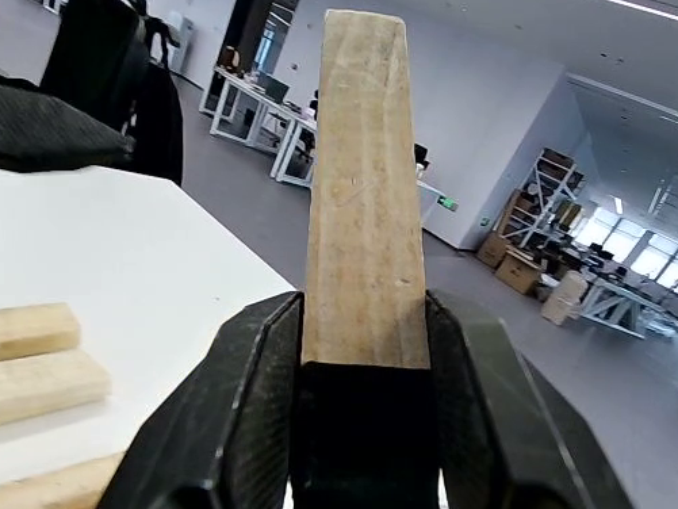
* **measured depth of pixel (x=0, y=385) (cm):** 25.2
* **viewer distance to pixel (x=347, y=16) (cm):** 14.5
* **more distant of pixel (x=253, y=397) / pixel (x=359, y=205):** pixel (x=359, y=205)
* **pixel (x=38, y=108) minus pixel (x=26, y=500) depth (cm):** -6.1
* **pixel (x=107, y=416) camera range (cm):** 28.7
